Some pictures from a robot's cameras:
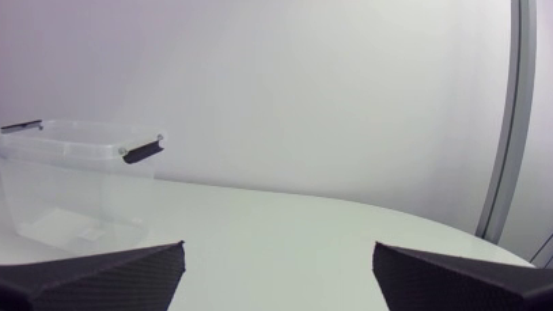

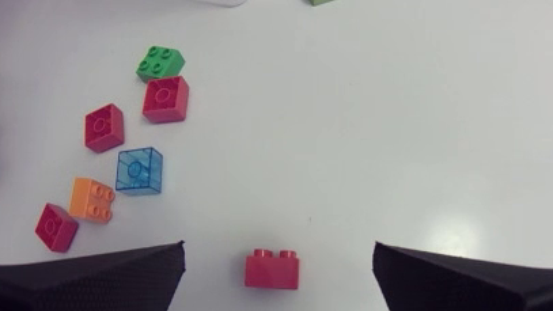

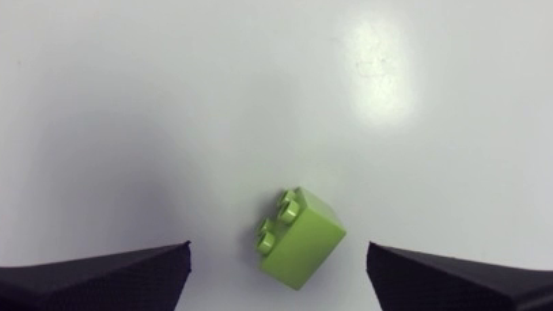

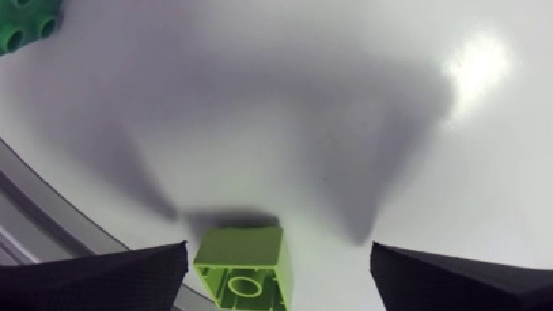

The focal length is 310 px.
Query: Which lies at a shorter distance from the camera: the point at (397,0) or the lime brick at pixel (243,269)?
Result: point at (397,0)
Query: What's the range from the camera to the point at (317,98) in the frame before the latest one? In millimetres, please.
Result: 135
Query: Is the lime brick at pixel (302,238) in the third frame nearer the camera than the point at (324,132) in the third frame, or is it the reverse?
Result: lime brick at pixel (302,238) in the third frame
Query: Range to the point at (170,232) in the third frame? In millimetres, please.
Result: 142
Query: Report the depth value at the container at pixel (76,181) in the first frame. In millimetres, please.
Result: 343
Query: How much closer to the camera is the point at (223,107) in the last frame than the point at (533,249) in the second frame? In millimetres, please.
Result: 80
